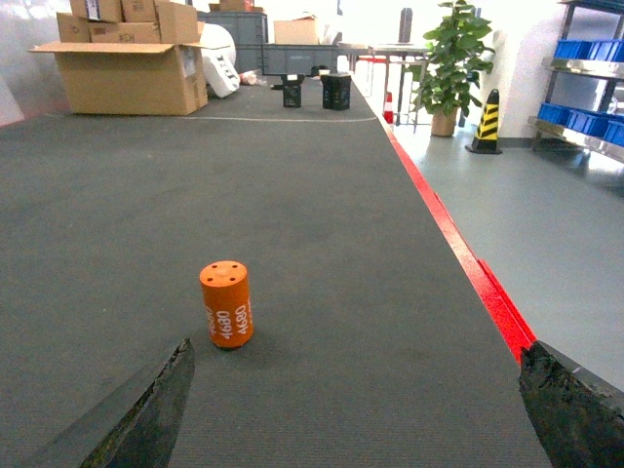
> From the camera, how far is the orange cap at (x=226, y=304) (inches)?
It's about 14.2 inches away.
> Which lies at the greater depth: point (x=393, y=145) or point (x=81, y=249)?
Point (x=393, y=145) is the farther one.
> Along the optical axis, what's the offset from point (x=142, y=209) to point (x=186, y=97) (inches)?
29.8 inches more distance.
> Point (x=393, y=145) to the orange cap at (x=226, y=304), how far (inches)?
I get 34.1 inches.
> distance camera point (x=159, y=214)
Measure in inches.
Its depth is about 27.0 inches.
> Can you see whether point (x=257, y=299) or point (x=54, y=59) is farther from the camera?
The more distant is point (x=54, y=59).
